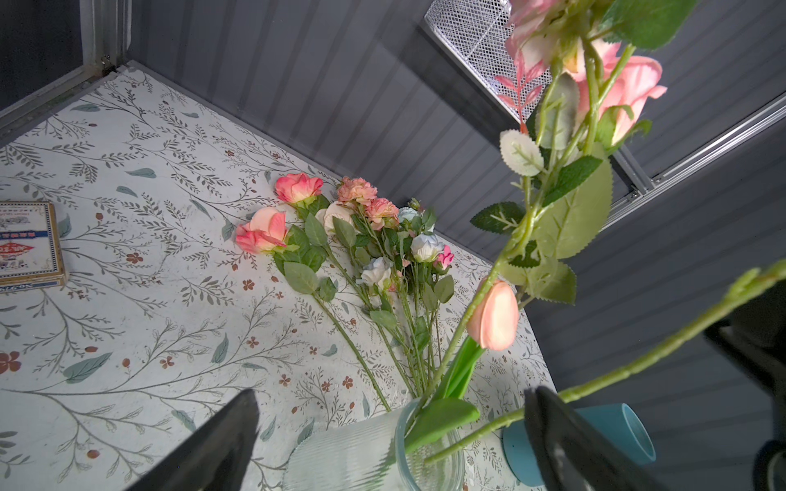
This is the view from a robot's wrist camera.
**Question:** Suppose one were moved onto the camera's line of sight to the other, both keeping their distances. Which of the vase at <353, 456> or the stem at <323, 305> would be blocked?
**Answer:** The stem.

**Question:** To nudge the stem at <323, 305> with the gripper, which way should the gripper head, right or left, from the camera's view?
**Answer:** Left.

